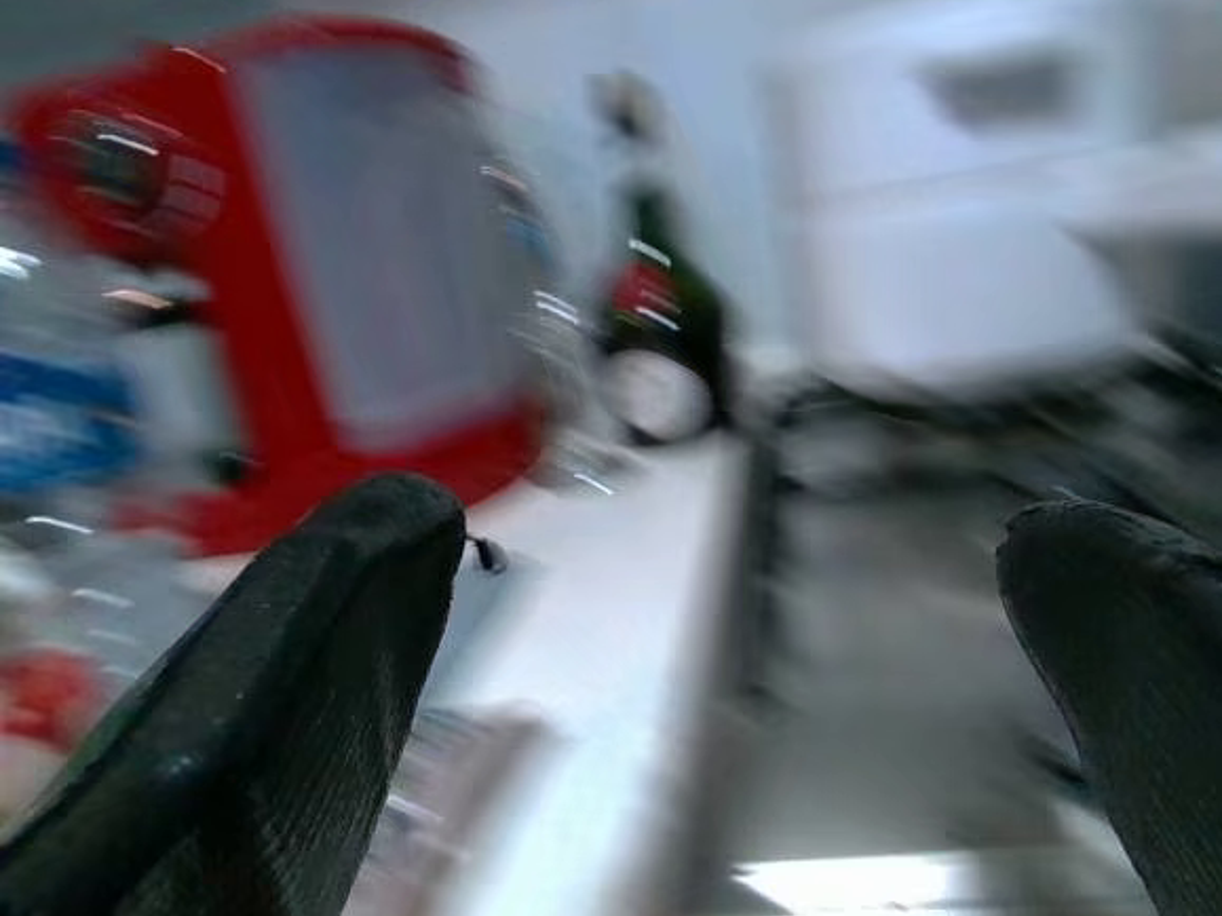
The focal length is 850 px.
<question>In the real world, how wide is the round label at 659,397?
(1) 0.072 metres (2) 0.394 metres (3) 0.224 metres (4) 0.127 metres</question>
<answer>(1) 0.072 metres</answer>
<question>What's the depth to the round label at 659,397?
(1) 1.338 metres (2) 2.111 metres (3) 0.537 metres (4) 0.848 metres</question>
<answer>(3) 0.537 metres</answer>
